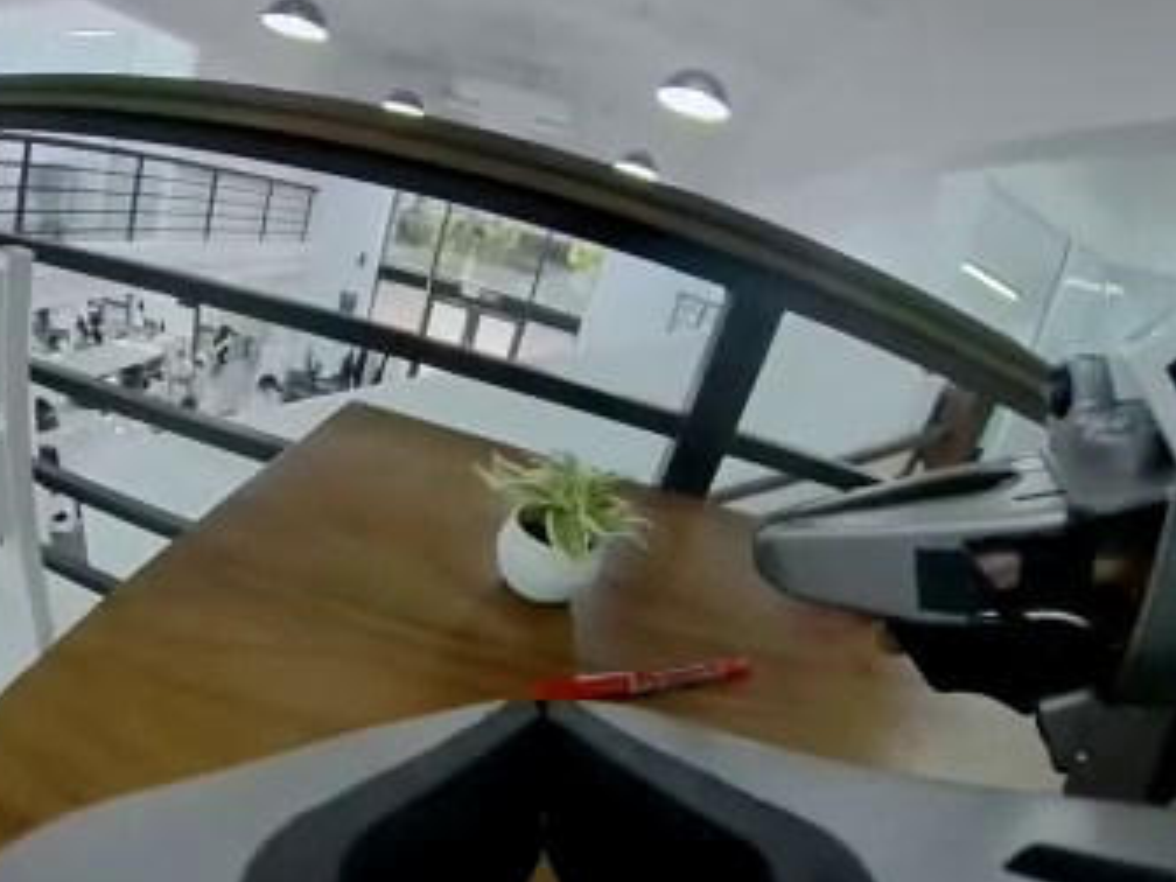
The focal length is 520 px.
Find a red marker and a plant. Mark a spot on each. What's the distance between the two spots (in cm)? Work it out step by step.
Red marker: pixel (586, 687), depth: about 23.8 cm
Plant: pixel (579, 505), depth: about 28.3 cm
Gap across the image: about 8.4 cm
Depth gap = 28.3 - 23.8 = 4.5 cm
Total distance = sqrt(gap across the image^2 + depth gap^2) = sqrt(8.4^2 + 4.5^2) = 9.5 cm
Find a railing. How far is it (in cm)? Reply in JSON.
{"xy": [771, 278], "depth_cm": 50.3}
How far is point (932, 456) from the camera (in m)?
2.054
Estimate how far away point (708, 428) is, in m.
0.577
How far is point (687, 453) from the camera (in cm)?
58.7
